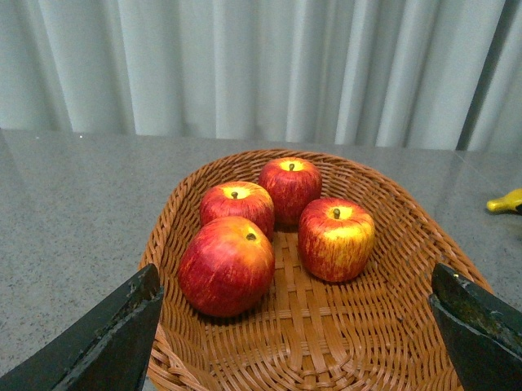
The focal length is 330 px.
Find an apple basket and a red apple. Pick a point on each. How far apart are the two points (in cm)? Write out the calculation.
Apple basket: at (363, 333), depth ≈ 25.0 cm
Red apple: at (245, 199), depth ≈ 29.5 cm
Difference across the image ≈ 13.9 cm
Depth difference = 29.5 - 25.0 = 4.5 cm
Total distance = √(difference across the image² + depth difference²) = √(13.9² + 4.5²) = 14.6 cm
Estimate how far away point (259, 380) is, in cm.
21.5
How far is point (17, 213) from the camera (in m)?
0.407
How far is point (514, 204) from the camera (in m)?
0.426
